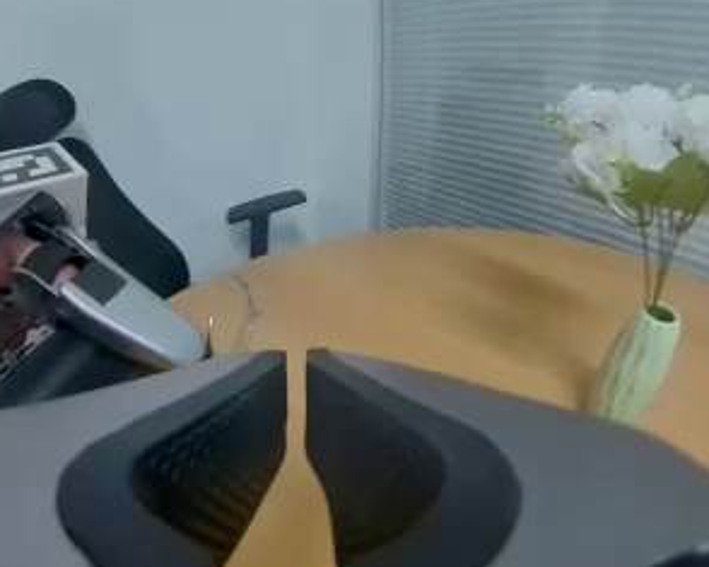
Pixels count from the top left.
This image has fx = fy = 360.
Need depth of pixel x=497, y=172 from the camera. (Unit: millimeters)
804 mm

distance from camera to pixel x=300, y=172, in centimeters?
119.0 cm

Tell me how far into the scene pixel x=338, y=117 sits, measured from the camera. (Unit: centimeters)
107.5 cm

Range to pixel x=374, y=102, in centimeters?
96.3 cm

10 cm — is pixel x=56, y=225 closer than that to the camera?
no

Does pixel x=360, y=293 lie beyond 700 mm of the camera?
no

